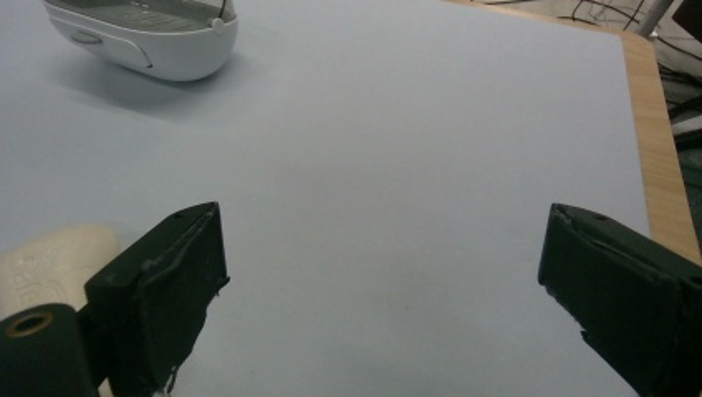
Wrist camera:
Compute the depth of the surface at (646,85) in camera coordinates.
It's about 0.299 meters away.
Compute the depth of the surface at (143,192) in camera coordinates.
It's about 0.209 meters away.
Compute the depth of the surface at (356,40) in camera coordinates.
It's about 0.318 meters away.
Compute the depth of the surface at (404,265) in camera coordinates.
It's about 0.188 meters away.
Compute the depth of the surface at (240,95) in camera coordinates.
It's about 0.267 meters away.
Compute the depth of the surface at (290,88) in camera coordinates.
It's about 0.274 meters away.
